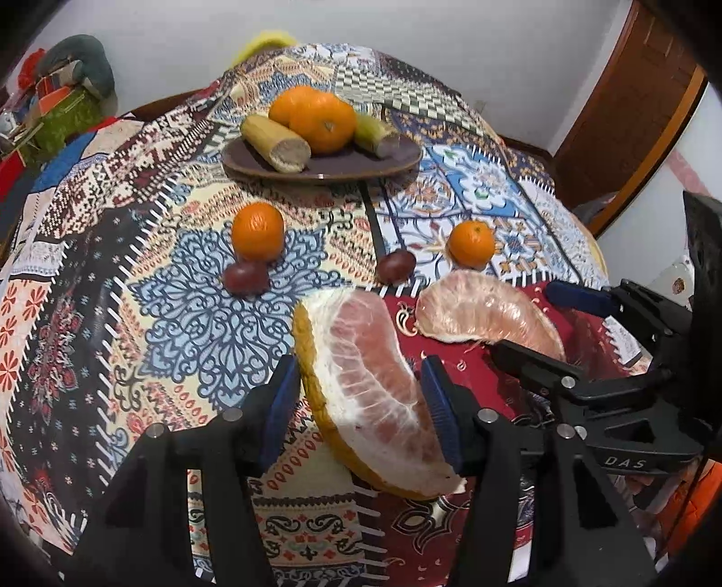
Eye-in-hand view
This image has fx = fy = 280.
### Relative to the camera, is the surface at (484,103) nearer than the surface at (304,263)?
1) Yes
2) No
2) No

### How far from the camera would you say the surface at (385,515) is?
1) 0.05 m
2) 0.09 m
2) 0.09 m

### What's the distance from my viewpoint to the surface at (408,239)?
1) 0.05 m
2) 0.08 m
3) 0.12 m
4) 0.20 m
4) 0.20 m

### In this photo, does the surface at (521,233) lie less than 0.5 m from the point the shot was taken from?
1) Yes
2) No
1) Yes

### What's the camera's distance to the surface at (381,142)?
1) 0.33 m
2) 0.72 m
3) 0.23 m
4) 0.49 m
3) 0.23 m

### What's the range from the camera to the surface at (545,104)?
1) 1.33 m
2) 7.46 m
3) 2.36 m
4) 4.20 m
1) 1.33 m

